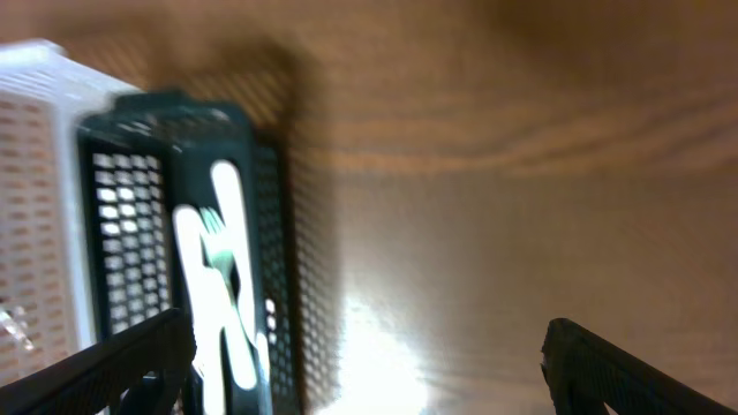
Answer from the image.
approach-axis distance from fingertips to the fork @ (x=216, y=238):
20 cm.
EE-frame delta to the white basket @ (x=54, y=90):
Left 29 cm, up 3 cm, forward 28 cm.
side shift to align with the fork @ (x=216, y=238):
Left 13 cm.
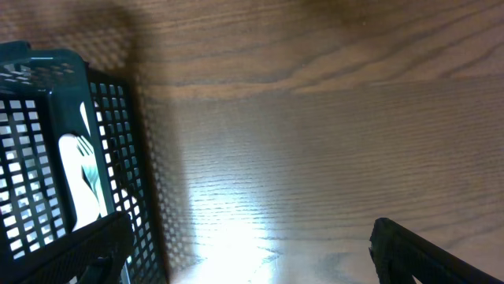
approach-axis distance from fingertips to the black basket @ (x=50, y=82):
19 cm.
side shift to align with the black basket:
Left 21 cm.
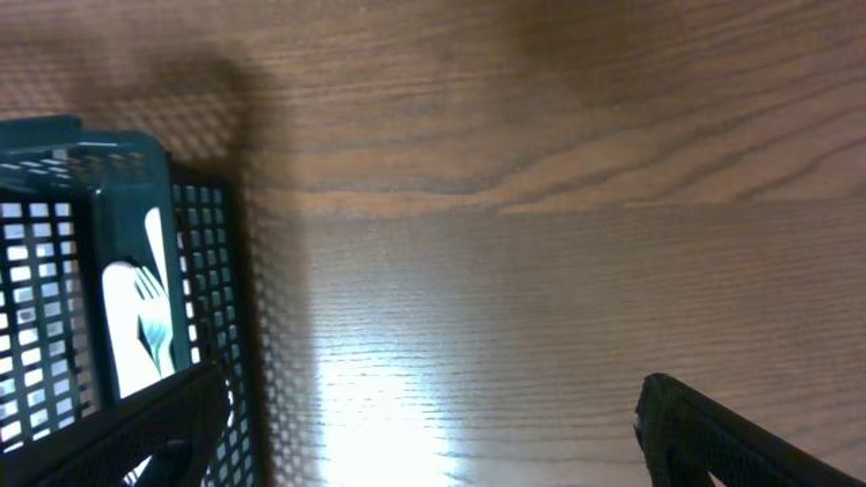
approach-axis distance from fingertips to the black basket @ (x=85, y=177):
19 cm.
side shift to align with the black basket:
Left 21 cm.
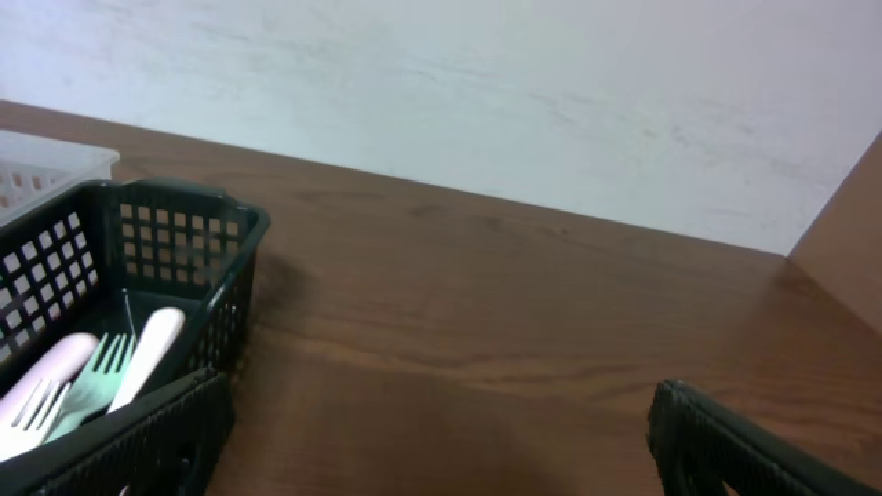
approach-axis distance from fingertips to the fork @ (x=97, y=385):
13 cm.
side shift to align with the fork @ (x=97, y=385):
Left 20 cm.
